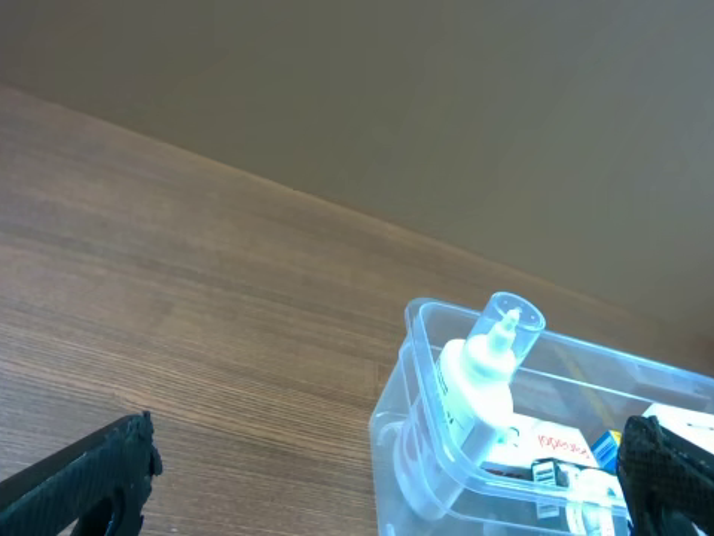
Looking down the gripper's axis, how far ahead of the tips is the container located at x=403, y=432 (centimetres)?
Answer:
around 13.0 centimeters
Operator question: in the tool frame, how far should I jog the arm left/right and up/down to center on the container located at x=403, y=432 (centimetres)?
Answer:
0.9 centimeters to the right, 12.7 centimeters down
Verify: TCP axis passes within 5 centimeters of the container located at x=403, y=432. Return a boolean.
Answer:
false
